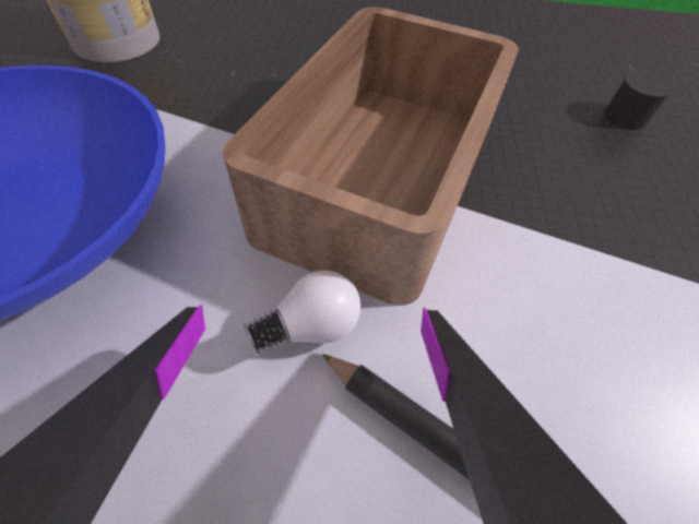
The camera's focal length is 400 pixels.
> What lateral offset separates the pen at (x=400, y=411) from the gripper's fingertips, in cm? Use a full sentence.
The side-to-side move that centers the gripper on the pen at (x=400, y=411) is 3.0 centimetres right.
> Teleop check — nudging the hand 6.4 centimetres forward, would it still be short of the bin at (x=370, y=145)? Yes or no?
Yes
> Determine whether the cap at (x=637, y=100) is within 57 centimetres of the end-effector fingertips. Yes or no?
Yes
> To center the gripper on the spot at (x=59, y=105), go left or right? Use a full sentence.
Relative to my fingers, the spot at (x=59, y=105) is on my left.
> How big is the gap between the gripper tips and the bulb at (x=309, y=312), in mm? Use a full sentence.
Right now, the bulb at (x=309, y=312) is 4 millimetres from the gripper tips.
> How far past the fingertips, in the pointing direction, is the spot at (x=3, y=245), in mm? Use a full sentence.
Counting only the direction the gripper points, the spot at (x=3, y=245) is ahead of the jaw tips by 49 millimetres.
